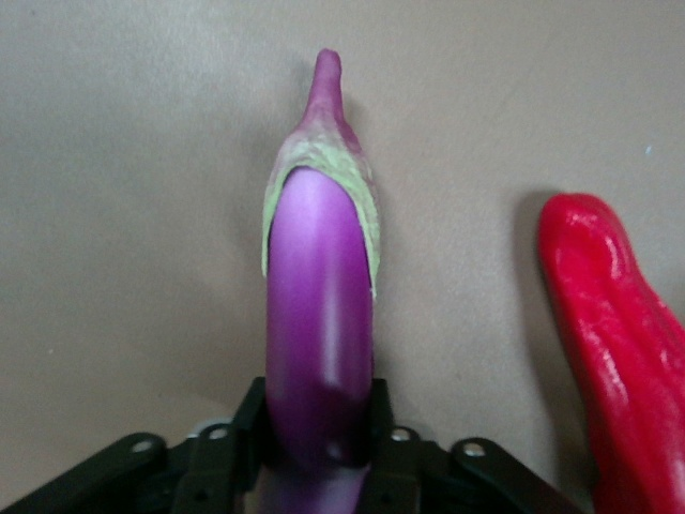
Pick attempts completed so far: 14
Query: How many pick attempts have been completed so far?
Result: 14 pick attempts have been completed so far.
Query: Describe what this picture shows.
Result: A black gripper is around a purple eggplant with a green and purple cap on a plain grey-beige surface, with a shiny red pepper-like object to the right.
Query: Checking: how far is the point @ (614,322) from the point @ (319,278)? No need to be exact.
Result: 10 centimeters.
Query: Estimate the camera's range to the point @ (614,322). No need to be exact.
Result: 13 centimeters.
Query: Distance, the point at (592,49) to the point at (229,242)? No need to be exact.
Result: 15 centimeters.
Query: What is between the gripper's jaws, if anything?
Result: A purple eggplant
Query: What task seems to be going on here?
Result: The gripper seems to be picking up or placing a vegetable.
